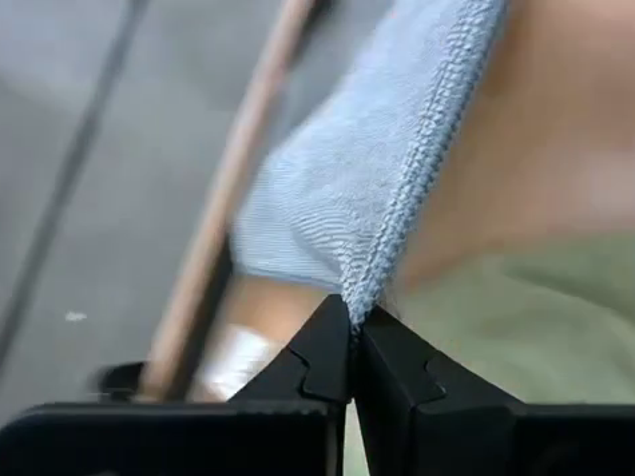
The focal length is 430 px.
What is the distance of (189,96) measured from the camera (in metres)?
1.48

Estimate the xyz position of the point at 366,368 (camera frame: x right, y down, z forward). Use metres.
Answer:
(0.009, 0.025, 0.082)

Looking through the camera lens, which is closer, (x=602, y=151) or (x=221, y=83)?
(x=602, y=151)

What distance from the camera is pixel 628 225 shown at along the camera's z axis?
0.24 meters

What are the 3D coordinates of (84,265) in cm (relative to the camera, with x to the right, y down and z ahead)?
(-81.2, 9.6, 149.7)

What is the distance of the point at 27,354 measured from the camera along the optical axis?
151.0 cm

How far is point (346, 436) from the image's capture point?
269 millimetres

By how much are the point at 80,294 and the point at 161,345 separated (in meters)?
1.37

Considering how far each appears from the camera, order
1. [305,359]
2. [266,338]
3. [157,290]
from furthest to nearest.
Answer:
[157,290] > [266,338] > [305,359]

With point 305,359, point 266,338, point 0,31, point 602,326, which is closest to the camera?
point 305,359

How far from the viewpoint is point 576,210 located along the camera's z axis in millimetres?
252

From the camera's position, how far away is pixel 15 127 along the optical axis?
1749 mm

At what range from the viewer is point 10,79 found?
71.48 inches

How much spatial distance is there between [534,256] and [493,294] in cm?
3.3

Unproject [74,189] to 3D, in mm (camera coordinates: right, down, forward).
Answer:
(-896, -179, 1579)

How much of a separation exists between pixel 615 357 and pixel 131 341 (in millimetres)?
1400

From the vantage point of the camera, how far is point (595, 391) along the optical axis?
0.23 metres

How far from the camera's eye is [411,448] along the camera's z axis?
2.35 inches

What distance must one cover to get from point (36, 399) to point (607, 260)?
1.75 metres

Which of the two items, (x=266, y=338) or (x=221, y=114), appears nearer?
(x=266, y=338)

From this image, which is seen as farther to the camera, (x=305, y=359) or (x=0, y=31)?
(x=0, y=31)

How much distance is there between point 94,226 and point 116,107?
447 millimetres

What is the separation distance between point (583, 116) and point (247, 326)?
0.25 metres
